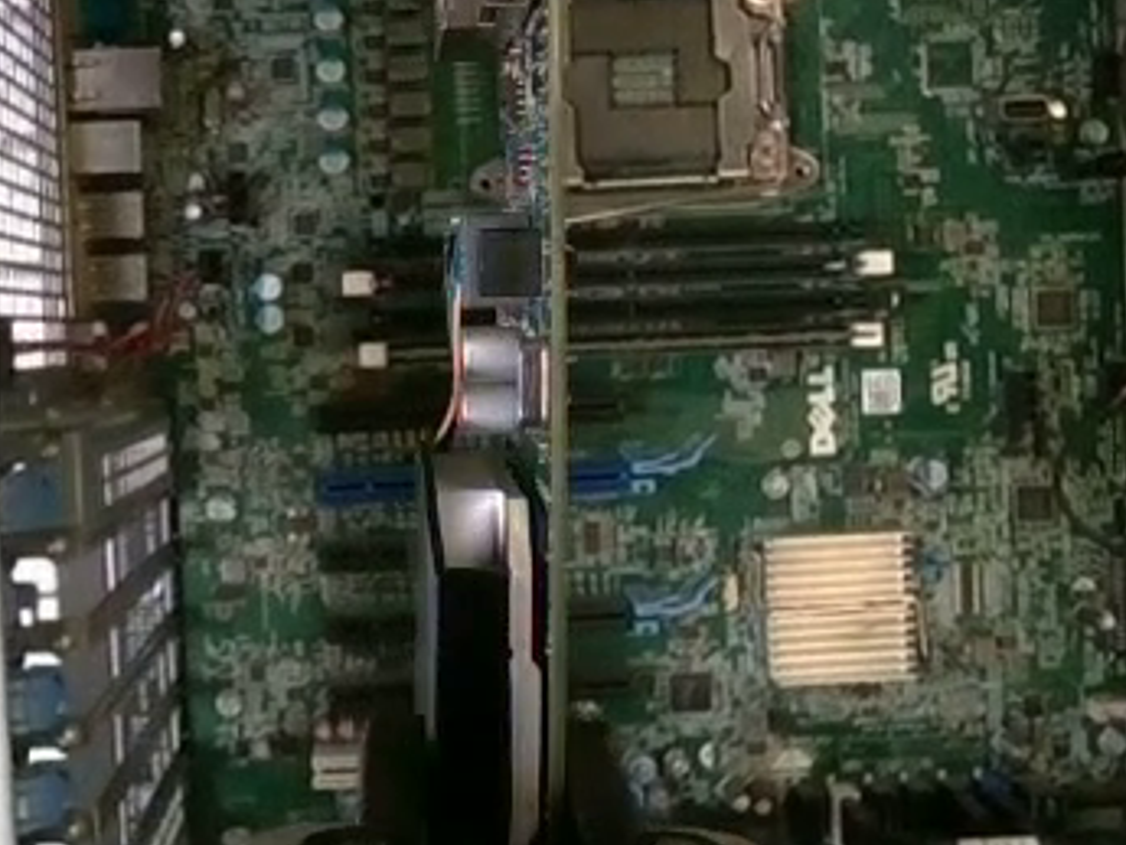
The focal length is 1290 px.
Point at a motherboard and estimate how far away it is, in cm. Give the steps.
Pixel: (811, 171)
Edge pixels: (120, 329), (1120, 269)
Size in pixels = √((1120 - 120)² + (329 - 269)²) = 1002 px
True size ≈ 29.5 cm
Depth = focal length × true size / size in pixels = 1290 × 29.5 / 1002 = 38.0 cm
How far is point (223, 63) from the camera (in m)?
0.377
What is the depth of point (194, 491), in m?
0.381
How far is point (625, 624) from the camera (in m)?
0.379
